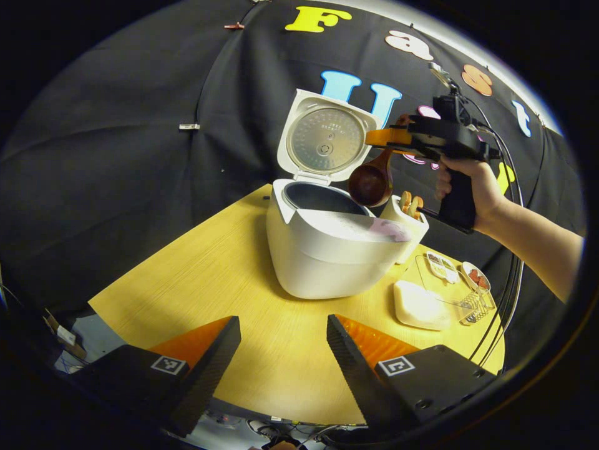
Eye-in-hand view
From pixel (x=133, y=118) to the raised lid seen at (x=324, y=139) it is 65.5 cm.
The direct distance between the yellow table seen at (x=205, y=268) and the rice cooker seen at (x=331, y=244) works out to 26.1 cm.
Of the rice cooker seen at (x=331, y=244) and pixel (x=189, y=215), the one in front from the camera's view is the rice cooker seen at (x=331, y=244).
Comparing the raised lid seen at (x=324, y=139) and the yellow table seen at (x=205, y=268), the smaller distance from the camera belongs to the yellow table.
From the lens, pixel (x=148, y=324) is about 20.8 cm away.
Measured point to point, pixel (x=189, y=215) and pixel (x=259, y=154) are 48.4 cm apart.
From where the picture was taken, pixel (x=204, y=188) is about 83.8 cm away.
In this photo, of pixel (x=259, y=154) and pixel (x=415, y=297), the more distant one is pixel (x=259, y=154).
